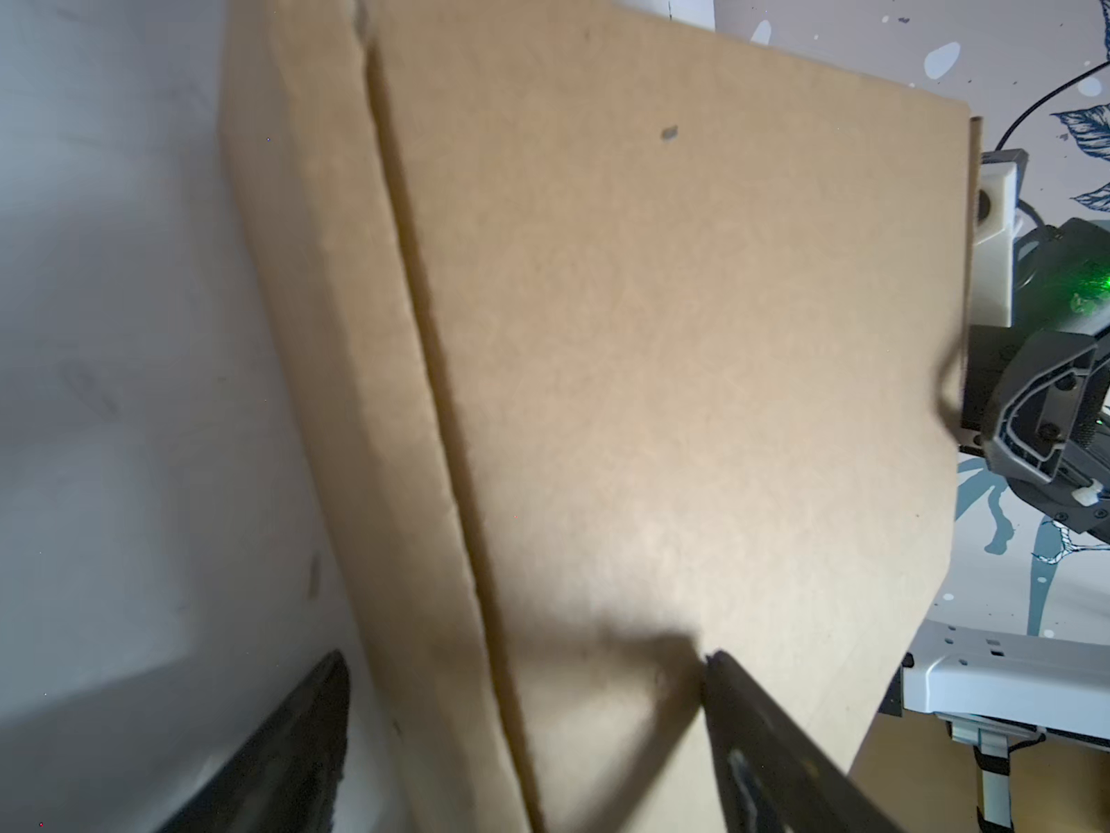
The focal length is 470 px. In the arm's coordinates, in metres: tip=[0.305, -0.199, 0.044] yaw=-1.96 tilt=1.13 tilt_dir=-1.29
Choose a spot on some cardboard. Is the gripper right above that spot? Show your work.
Cardboard: at (608, 241)
Where the gripper would land: (520, 672)
Error right in the picture ≈ -0.018 m (measured in the arm's xy plane; from this camera angle, the point appears right of the landing spot)
Error up in the picture ≈ 0.071 m
Picture right, in the arm's axes = (cos(yaw), sin(yaw)) = (cos(-1.96), sin(-1.96)) = (-0.379, -0.925)
Picture up, in the arm's axes = (-sin(yaw), cos(yaw)) = (0.925, -0.379)
Move = error right × picture right + error up × picture up = -0.018 × (-0.379, -0.925) + 0.071 × (0.925, -0.379) = (0.072, -0.010) m
Target = tip + move = (0.305, -0.199) + (0.072, -0.010) = (0.377, -0.209) m
Length of the move = √(0.072² + (-0.010)²) = 0.073 m
Lined up (within 0.02 m)? 0.073 ≥ 0.02, so no
